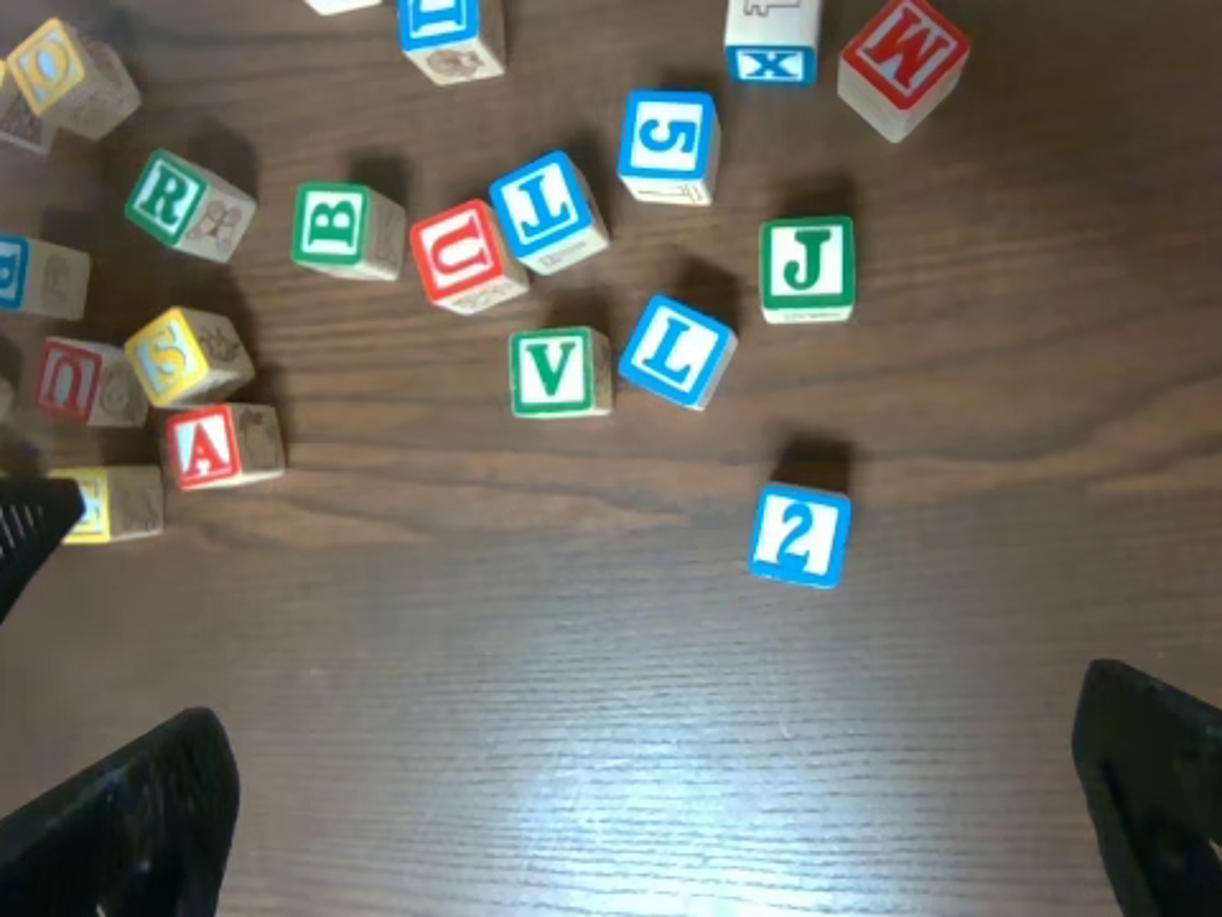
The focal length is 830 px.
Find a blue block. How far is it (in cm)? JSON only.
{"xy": [803, 518], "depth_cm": 27.2}
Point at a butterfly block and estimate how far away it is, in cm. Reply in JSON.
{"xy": [192, 207], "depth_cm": 32.0}
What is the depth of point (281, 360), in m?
0.345
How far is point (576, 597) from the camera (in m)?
0.320
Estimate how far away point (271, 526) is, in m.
0.347
